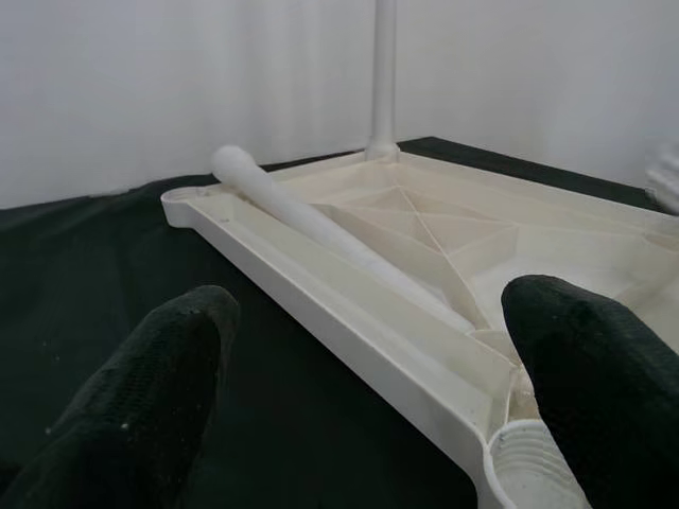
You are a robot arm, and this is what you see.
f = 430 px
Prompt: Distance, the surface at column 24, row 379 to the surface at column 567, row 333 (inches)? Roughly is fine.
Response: A straight line from the surface at column 24, row 379 to the surface at column 567, row 333 would be 12 inches long.

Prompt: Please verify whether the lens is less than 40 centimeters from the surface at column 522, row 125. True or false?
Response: false

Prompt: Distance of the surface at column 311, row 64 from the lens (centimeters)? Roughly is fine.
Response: In camera coordinates, the surface at column 311, row 64 has a depth of 66 centimeters.

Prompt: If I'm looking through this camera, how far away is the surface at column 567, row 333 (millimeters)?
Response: The surface at column 567, row 333 lies at roughly 75 millimeters from the camera.

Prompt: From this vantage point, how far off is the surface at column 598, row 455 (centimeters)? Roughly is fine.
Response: Seen from the camera, the surface at column 598, row 455 lies at a depth of 7 centimeters.

